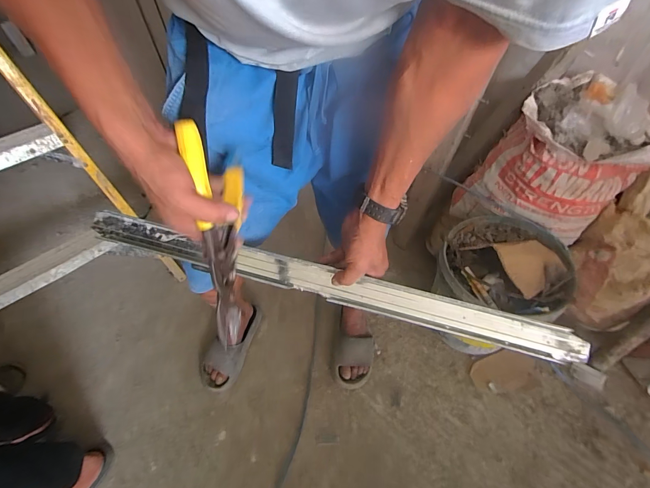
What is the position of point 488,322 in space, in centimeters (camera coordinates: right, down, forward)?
(24.2, 11.6, 46.5)

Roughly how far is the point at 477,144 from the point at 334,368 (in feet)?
2.590

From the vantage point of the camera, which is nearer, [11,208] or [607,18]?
[607,18]

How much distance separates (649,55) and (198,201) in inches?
42.12

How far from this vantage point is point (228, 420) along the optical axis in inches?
34.98

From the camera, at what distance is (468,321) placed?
18.53 inches

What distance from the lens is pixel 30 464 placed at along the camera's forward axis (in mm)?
694

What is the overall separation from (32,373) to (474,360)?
1.379 m

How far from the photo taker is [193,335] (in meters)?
1.045

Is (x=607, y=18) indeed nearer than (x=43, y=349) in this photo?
Yes

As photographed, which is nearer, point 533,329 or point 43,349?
point 533,329

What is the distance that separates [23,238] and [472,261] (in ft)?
5.765

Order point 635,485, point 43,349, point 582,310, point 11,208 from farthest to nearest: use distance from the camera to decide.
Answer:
1. point 11,208
2. point 43,349
3. point 582,310
4. point 635,485

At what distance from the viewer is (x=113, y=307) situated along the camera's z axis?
3.640 feet

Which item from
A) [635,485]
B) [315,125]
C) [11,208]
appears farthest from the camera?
[11,208]

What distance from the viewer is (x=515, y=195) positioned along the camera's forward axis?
0.813m

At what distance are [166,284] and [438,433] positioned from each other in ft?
3.260

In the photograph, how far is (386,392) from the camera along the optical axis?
0.902 meters

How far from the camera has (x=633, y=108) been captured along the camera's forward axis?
25.36 inches

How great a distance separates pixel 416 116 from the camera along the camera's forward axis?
338mm

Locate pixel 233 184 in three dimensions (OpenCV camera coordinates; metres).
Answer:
(-0.121, -0.079, 0.419)

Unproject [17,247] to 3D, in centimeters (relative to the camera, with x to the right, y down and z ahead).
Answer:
(-127.5, 1.6, 130.4)

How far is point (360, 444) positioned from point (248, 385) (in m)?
0.355
